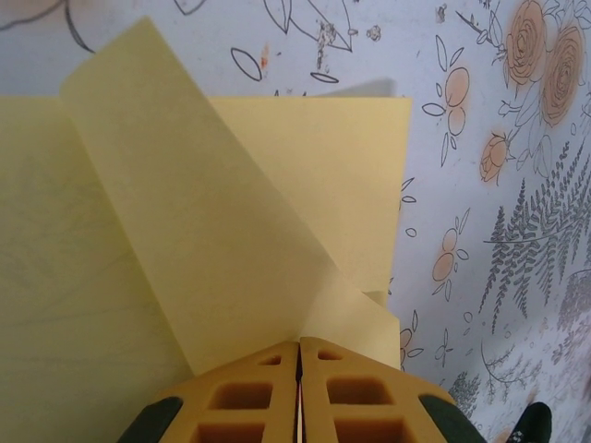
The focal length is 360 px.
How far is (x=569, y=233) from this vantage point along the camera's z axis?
214mm

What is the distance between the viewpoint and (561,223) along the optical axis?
20.0cm

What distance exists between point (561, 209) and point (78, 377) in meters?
0.228

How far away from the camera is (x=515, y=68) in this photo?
0.125m

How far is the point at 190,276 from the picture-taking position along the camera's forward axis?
2.68 inches

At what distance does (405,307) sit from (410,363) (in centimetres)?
2.7

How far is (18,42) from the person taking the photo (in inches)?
1.84

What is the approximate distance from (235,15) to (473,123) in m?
0.089

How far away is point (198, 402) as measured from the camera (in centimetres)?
6.2

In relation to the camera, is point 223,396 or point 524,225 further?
point 524,225

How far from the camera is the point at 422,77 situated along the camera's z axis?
0.317 ft

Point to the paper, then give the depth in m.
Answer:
(138, 305), 0.066 m

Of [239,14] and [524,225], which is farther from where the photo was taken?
[524,225]

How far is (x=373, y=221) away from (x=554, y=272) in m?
0.183

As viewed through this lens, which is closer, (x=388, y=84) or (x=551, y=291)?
(x=388, y=84)

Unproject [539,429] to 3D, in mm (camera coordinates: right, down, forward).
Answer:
(173, 145, 251)

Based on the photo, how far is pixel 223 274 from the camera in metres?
0.071

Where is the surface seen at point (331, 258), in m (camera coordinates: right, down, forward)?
(0.010, 0.009, 0.091)
